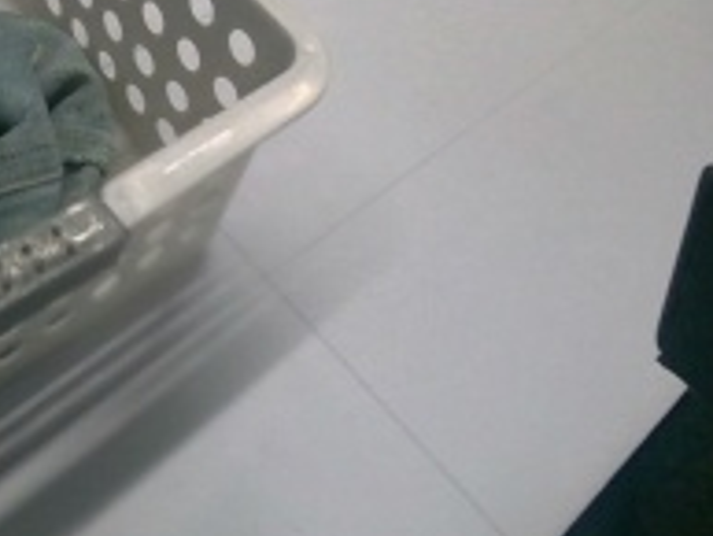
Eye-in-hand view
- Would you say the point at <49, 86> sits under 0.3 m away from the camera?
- Yes.
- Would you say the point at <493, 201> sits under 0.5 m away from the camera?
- Yes.
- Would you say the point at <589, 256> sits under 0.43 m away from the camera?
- Yes.
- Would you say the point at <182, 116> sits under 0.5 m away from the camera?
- Yes.
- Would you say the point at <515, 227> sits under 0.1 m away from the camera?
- No.
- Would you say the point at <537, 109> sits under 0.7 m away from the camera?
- Yes.
